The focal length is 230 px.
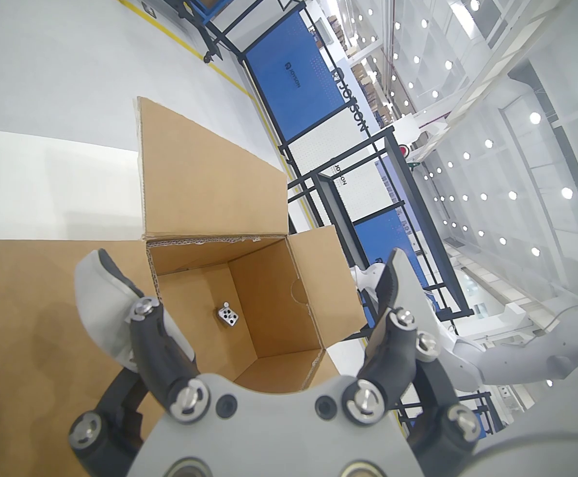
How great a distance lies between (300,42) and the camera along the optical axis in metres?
3.090

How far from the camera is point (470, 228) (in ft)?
18.169

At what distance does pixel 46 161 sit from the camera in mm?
266

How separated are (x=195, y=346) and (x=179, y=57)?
2.459 m

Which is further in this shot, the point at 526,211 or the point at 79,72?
the point at 526,211

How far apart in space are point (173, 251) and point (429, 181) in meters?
6.606

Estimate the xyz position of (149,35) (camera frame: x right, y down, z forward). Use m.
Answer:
(-1.060, -1.550, 1.633)

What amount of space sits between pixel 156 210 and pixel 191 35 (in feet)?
9.960

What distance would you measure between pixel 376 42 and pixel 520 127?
3.062 metres

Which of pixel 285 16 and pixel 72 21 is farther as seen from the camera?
pixel 285 16

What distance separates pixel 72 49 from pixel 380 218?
3.123m

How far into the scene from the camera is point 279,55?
3.221 meters

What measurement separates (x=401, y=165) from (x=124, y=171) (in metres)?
0.902

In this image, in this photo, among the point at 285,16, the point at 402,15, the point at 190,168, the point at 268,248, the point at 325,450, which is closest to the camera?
the point at 325,450

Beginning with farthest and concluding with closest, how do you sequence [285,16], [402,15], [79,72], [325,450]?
[402,15] > [285,16] > [79,72] > [325,450]

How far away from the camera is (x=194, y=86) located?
1938 millimetres

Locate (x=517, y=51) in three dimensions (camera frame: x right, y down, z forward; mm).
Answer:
(3142, -2566, 2943)

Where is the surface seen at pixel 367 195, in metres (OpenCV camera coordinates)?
(1.019, -0.552, 3.049)

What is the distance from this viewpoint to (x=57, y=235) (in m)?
0.254

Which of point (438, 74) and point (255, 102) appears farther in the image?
point (438, 74)

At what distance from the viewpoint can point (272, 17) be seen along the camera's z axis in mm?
3048

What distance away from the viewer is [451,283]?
3.061ft

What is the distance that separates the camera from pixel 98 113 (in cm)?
103.3
